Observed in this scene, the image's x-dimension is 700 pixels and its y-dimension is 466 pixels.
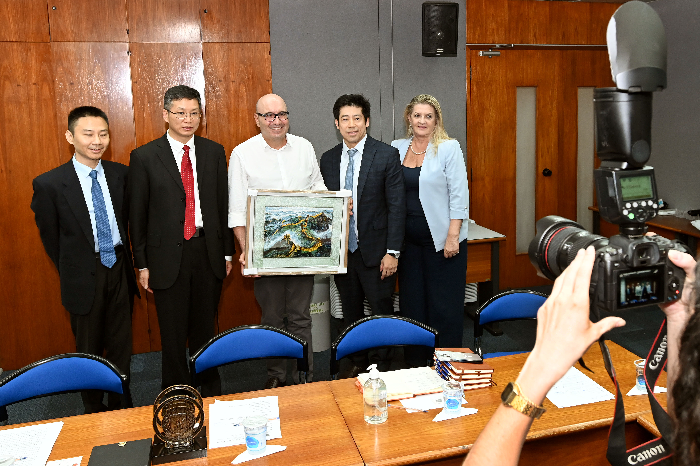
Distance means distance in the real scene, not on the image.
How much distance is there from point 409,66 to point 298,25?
1097 millimetres

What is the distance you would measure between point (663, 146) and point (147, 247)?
5403 mm

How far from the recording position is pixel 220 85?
14.6 feet

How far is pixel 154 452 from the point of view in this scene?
1.77 m

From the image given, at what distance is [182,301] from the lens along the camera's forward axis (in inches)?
134

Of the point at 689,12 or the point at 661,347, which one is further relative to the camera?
the point at 689,12

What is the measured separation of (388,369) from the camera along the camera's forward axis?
3.92m

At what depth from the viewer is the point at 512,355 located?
8.21 ft

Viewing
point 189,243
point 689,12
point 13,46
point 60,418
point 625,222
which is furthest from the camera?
point 689,12

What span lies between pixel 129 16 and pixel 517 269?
4.54m

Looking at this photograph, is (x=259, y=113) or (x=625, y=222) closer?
(x=625, y=222)

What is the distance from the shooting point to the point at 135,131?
4.30m

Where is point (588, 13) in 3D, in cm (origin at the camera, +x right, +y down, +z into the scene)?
(248, -228, 546)

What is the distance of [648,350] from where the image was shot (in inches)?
168

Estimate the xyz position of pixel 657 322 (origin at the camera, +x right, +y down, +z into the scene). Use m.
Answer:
(2.83, 0.82, 4.83)

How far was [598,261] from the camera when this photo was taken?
1187 millimetres

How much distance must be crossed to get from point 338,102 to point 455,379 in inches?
86.5

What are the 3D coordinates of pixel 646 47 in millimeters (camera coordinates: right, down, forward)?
(659, -412, 1166)

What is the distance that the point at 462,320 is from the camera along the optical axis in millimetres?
3859

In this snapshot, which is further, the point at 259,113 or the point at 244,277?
the point at 244,277

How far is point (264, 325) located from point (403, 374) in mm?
820

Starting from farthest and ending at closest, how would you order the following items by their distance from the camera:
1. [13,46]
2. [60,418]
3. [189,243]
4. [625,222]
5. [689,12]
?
[689,12] > [13,46] > [189,243] > [60,418] > [625,222]

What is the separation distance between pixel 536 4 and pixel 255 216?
386cm
